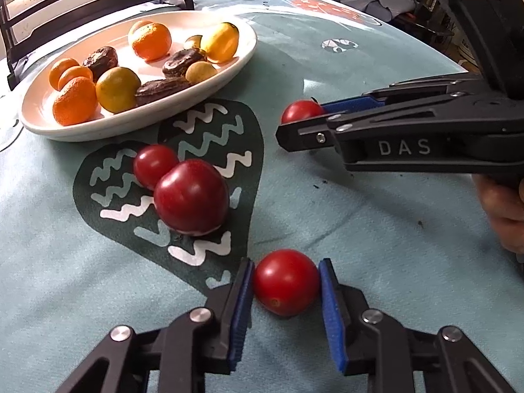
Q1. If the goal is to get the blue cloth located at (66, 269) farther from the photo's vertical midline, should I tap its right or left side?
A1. Right

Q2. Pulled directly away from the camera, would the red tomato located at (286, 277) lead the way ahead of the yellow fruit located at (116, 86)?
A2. No

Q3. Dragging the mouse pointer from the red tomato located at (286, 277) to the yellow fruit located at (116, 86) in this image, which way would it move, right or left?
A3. Left

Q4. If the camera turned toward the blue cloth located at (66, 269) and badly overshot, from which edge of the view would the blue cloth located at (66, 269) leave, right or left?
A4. Right

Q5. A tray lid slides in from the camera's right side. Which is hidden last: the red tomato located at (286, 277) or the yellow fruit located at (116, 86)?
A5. The yellow fruit

